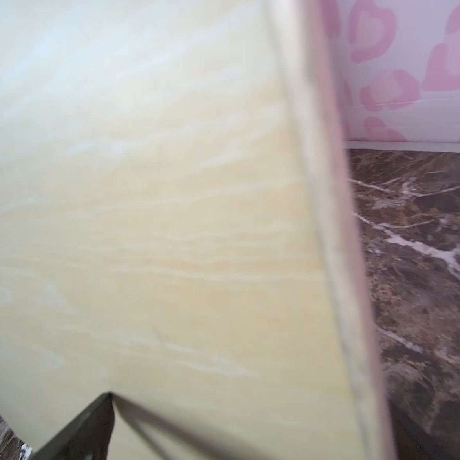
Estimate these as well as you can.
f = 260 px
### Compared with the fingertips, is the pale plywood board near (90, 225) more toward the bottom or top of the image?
The pale plywood board near (90, 225) is closer to the top edge than the fingertips.

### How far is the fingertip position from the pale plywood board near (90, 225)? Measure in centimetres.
It's 7.1 centimetres.

